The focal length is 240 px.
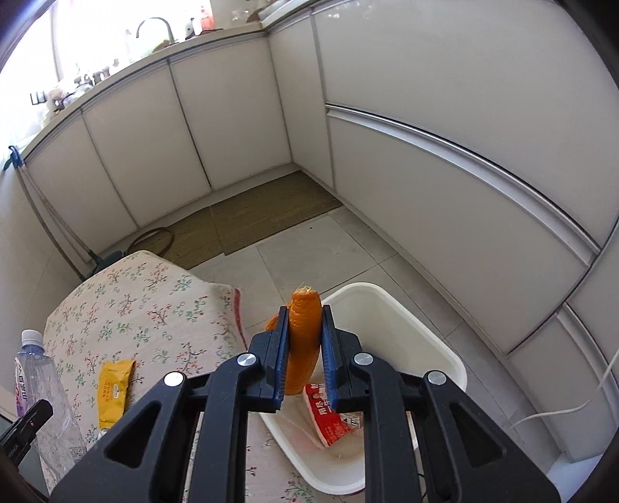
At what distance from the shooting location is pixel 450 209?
0.39m

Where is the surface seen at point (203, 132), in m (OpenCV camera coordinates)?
(-0.413, -0.504, 0.819)

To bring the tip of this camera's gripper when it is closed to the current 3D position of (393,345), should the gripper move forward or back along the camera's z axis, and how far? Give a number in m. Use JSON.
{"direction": "forward", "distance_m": 0.222}

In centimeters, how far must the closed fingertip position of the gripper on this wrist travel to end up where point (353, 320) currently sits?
25.9

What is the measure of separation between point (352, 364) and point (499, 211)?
372 mm

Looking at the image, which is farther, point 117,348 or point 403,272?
point 403,272

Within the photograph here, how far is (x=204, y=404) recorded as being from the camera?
2.49 inches

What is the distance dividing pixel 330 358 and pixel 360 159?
60.9cm

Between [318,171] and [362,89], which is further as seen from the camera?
[318,171]

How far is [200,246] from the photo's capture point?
88.2 centimetres

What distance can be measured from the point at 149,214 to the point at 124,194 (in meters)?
0.16

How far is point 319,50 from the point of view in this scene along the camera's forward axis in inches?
18.57

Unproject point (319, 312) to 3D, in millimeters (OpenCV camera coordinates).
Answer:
(7, 26, 106)

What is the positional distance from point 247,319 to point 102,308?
387 millimetres

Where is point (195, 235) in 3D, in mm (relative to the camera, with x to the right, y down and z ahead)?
(-470, -89, 945)

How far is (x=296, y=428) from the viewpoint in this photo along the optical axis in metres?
0.38

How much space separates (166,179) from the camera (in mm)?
864

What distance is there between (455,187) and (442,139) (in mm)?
89

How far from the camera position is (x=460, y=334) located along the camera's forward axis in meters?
0.49

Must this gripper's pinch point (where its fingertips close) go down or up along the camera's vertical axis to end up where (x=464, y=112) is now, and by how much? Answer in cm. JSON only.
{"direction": "up", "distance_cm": 25.8}

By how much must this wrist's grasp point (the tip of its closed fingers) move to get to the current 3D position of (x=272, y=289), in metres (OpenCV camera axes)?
(-0.095, 0.063, 0.559)

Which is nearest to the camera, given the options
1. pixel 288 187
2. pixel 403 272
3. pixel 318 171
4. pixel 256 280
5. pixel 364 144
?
pixel 364 144

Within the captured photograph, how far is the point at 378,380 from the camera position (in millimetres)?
67

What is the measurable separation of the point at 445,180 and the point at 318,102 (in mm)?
472

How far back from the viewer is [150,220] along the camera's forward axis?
93.1 cm

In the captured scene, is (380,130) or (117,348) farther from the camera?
(380,130)

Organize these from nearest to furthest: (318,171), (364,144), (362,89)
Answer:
(362,89) → (364,144) → (318,171)
